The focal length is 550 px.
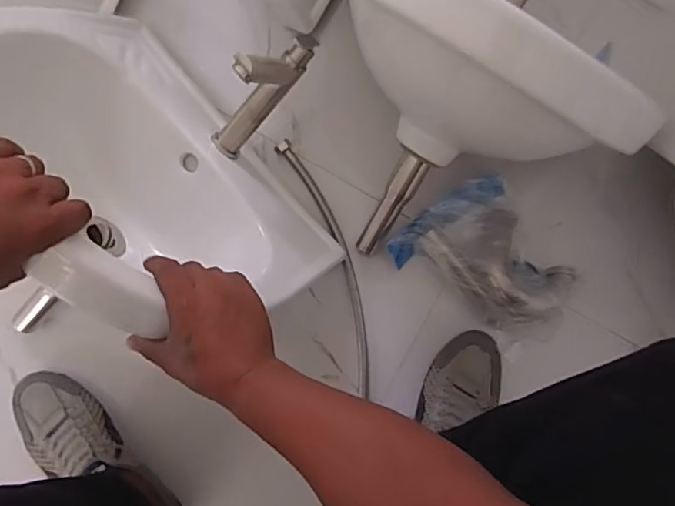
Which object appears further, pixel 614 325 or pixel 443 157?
pixel 614 325

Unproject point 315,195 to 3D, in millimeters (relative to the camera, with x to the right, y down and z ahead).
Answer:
(-30, -79, 767)

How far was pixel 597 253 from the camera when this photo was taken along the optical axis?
827mm

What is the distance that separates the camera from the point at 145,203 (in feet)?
2.242

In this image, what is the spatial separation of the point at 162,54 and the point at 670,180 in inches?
26.06

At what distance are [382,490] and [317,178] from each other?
49.2cm

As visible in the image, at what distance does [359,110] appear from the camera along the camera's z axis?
0.946m

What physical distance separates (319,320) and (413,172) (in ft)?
0.772

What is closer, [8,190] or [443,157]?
[8,190]

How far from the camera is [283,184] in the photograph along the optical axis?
0.768 metres

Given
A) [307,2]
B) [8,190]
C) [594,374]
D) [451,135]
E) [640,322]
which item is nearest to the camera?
[8,190]

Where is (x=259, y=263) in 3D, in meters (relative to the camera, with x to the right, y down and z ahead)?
(-0.087, 0.013, 0.624)

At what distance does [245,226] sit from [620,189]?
1.697 feet

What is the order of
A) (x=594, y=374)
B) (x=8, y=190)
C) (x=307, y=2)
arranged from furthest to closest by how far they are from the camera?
(x=307, y=2) → (x=594, y=374) → (x=8, y=190)

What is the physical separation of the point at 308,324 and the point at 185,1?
1.551 ft

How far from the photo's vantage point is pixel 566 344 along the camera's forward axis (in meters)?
0.708

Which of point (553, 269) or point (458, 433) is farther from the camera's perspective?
point (553, 269)

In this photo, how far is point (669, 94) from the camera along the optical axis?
82.7 cm

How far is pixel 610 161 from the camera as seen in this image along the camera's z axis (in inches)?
29.77

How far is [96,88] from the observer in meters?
0.639

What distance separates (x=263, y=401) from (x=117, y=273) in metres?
0.161

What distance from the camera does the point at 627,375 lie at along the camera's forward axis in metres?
0.460

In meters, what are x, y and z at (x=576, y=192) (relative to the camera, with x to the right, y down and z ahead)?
(0.361, -0.092, 0.830)
